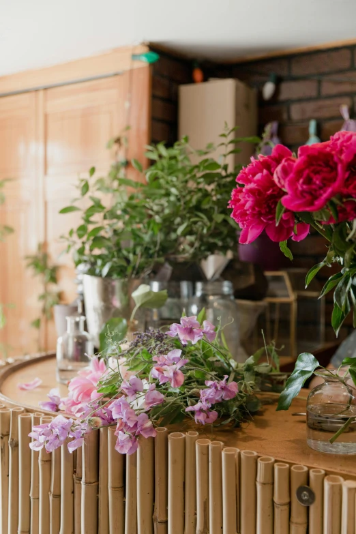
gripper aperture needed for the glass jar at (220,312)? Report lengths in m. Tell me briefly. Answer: 0.10 m wide.
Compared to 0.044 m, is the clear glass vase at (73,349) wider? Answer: Yes
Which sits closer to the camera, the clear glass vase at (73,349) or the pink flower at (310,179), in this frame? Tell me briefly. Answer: The pink flower is closest.
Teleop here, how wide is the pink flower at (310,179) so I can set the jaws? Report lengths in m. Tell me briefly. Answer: Roughly 0.10 m.
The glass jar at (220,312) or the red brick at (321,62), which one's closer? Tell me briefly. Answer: That's the glass jar.
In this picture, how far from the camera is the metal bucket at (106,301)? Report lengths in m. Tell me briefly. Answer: Roughly 1.82 m.
